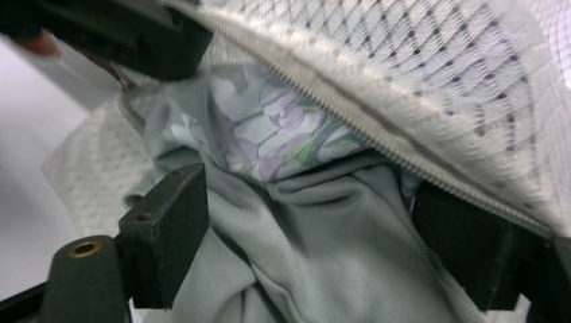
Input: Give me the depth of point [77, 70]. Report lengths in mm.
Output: about 218 mm
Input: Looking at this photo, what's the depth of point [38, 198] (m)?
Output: about 0.158 m
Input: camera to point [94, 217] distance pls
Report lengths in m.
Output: about 0.142 m
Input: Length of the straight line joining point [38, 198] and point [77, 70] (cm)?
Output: about 10.9 cm
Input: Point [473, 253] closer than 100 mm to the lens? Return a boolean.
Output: true
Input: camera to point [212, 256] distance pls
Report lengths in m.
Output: about 0.102 m
